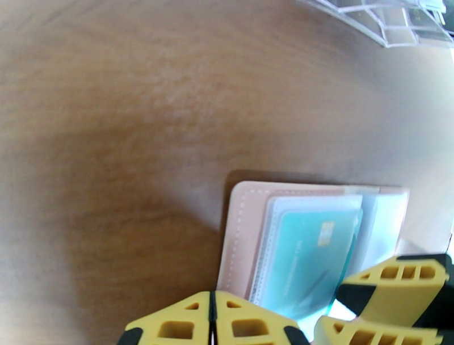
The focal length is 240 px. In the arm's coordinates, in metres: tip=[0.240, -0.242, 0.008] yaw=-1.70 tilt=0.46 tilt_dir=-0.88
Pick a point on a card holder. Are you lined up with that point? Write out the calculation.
Card holder: pixel (238, 238)
Going straight down, the gripper lands at: (222, 296)
Error right in the image ~ 0.006 m
Error up in the image ~ 0.027 m
Image right, in the arm's axes = (cos(yaw), sin(yaw)) = (cos(-1.70), sin(-1.70)) = (-0.129, -0.992)
Image up, in the arm's axes = (-sin(yaw), cos(yaw)) = (0.992, -0.129)
Move = error right * image right + error up * image up = 0.006 * (-0.129, -0.992) + 0.027 * (0.992, -0.129) = (0.026, -0.009) m
Target = tip + move = (0.240, -0.242) + (0.026, -0.009) = (0.266, -0.251) m
Distance to move = sqrt(0.026**2 + (-0.009)**2) = 0.028 m
Lined up (within 0.02 m)? 0.028 >= 0.02, so no
